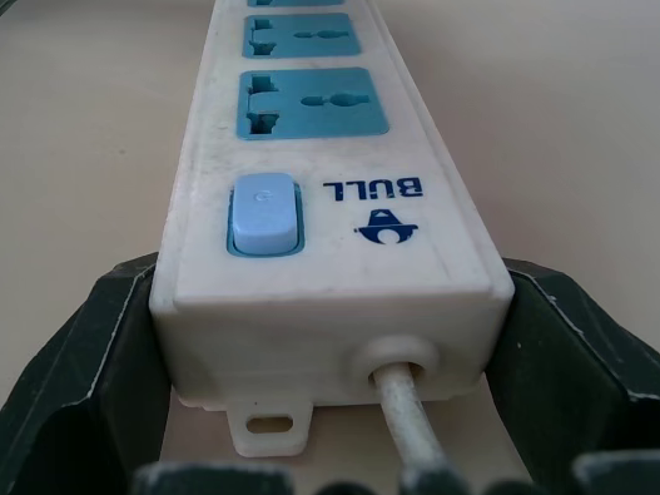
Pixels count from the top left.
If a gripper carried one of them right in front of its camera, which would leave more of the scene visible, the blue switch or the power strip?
The blue switch.

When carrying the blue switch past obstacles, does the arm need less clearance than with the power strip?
Yes.

